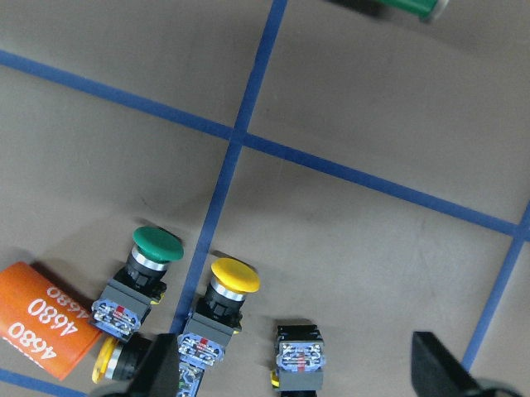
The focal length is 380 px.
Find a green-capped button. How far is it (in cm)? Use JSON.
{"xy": [159, 246], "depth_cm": 26.8}
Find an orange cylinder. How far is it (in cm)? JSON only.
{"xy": [45, 324], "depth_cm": 26.1}
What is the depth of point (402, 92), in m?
0.287
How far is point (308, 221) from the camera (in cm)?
29.8
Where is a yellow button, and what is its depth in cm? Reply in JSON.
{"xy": [233, 273], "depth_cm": 27.3}
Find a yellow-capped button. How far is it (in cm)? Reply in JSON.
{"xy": [111, 342], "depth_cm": 27.6}
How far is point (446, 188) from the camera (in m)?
0.299
